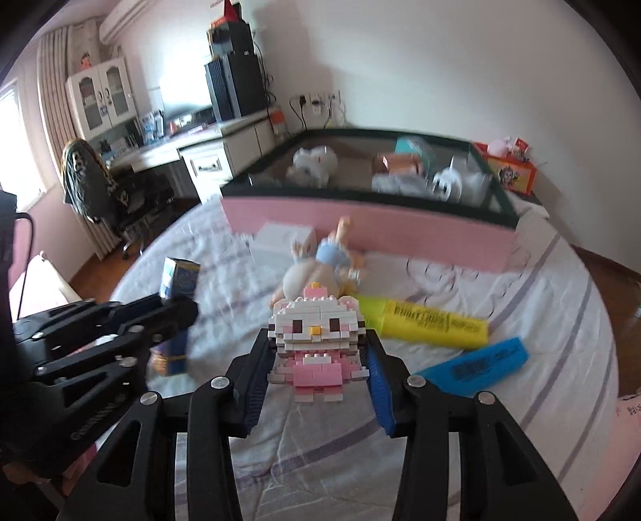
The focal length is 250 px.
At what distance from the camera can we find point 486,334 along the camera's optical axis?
131mm

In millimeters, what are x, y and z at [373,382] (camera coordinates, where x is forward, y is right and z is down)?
(90, 23, 43)

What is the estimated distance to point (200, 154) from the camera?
98.0 cm

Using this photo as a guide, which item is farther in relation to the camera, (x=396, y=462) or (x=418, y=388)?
(x=396, y=462)

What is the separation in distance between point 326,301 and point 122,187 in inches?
71.90

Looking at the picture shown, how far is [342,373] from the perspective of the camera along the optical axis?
3.73 inches

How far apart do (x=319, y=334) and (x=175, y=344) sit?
0.103m

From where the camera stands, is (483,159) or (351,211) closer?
(351,211)

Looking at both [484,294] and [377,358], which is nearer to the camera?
[377,358]

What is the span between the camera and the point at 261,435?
117 mm

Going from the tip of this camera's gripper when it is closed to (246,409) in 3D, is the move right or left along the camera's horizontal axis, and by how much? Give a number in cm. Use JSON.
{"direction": "left", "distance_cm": 2.3}

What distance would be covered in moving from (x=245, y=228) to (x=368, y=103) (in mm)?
1231

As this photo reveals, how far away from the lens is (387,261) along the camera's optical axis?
0.675 ft

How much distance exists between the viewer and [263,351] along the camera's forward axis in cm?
10.0

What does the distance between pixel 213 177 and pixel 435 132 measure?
46.02 inches

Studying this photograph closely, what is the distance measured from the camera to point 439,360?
5.38 inches

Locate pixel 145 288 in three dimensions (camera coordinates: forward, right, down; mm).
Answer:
(217, -181, 14)

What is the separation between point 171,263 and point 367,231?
15.4 centimetres

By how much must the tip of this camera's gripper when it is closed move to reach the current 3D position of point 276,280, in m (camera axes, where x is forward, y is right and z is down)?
(0.076, -0.034, -0.031)

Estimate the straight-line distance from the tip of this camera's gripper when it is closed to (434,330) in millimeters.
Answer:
74

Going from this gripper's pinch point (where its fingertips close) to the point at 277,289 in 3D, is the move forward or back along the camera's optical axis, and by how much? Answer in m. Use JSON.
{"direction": "forward", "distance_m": 0.052}

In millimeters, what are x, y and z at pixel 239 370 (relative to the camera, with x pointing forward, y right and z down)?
(87, -29, 37)

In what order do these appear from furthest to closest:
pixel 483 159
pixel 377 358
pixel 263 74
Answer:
1. pixel 263 74
2. pixel 483 159
3. pixel 377 358

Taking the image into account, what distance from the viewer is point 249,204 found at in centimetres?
23.1

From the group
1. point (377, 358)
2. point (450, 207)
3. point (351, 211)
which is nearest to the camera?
point (377, 358)

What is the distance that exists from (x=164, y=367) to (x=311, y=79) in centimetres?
146.0

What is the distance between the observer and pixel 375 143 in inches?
13.88
